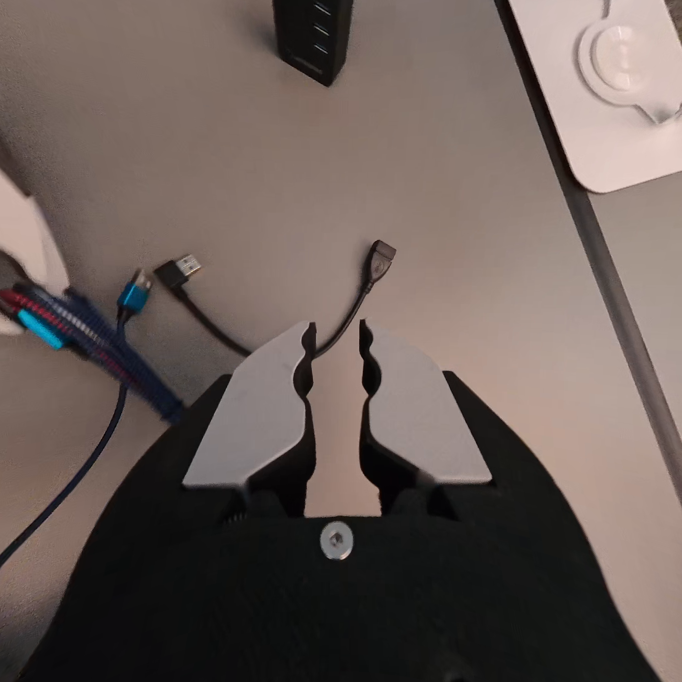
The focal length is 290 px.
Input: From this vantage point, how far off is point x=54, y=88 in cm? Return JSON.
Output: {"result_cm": 20.9}
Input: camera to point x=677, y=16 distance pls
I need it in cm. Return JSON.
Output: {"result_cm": 126.6}
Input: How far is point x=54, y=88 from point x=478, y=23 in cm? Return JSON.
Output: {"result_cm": 35.5}
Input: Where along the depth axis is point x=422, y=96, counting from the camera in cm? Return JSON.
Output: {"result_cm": 24.8}
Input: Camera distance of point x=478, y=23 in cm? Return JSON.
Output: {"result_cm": 26.0}
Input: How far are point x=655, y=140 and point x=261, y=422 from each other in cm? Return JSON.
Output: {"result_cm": 42.8}
